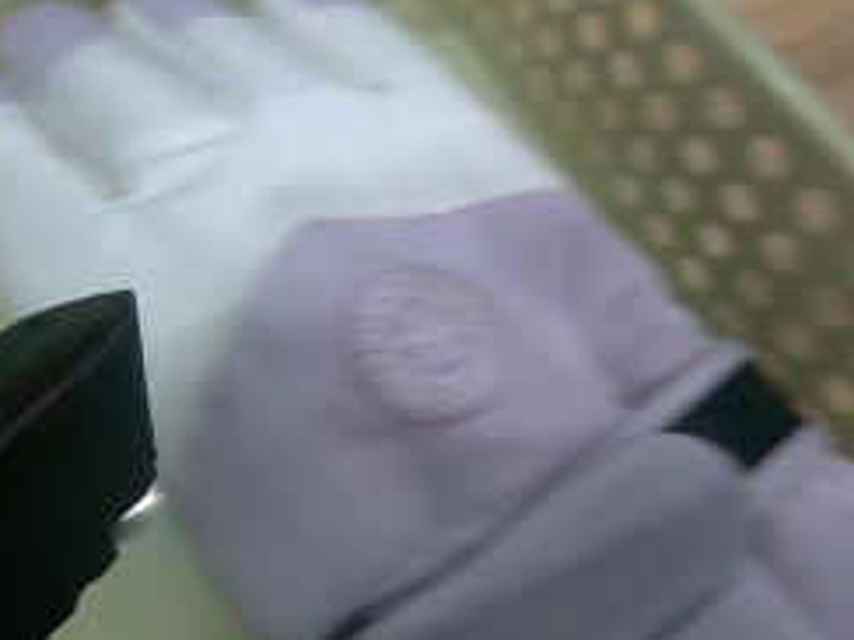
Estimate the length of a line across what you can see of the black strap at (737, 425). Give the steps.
Real size ~ 1.3 cm
Opposite edges: (711, 396), (764, 456)
Size in pixels = sqrt((764 - 711)**2 + (456 - 396)**2) = 80 px
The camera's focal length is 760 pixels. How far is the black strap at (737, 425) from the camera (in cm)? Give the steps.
Depth = focal length * real size / size in pixels = 760 * 1.3 / 80 = 12.3 cm
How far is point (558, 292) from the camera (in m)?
0.149
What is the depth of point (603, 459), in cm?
12.7
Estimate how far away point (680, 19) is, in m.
0.163
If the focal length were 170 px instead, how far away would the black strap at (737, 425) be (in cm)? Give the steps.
Depth = focal length * real size / size in pixels = 170 * 1.3 / 80 = 2.8 cm
